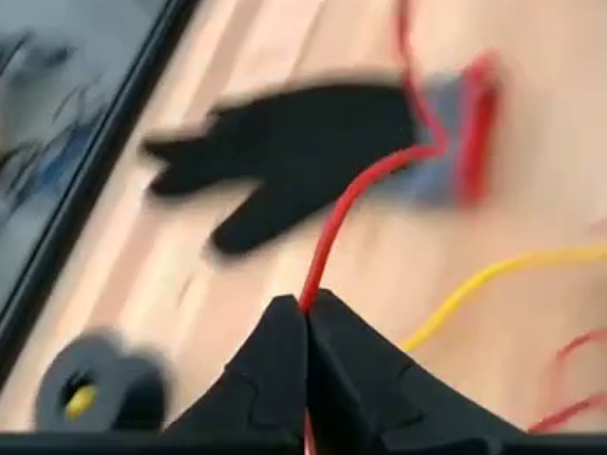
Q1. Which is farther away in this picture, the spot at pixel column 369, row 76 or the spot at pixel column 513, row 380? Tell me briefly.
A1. The spot at pixel column 369, row 76, by depth.

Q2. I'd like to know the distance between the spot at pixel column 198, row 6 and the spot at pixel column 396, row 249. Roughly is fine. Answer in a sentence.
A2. They're about 34 centimetres apart.

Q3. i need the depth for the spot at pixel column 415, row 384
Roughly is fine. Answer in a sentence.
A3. I'd say 7 centimetres.

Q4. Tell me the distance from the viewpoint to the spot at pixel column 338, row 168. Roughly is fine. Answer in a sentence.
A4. It's roughly 30 centimetres from the lens.

